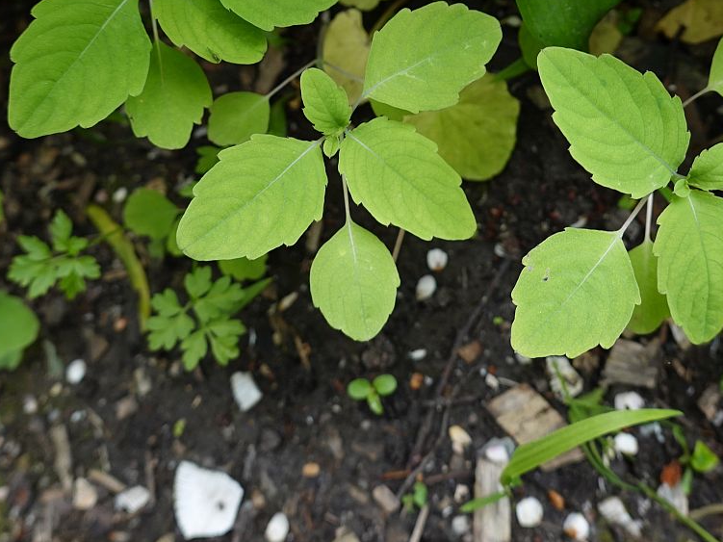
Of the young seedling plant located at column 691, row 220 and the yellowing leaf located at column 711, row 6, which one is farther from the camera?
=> That's the yellowing leaf.
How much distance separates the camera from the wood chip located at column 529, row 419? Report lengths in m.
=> That's 0.278 metres.
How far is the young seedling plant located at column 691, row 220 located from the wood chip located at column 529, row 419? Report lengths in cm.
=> approx 10.4 centimetres
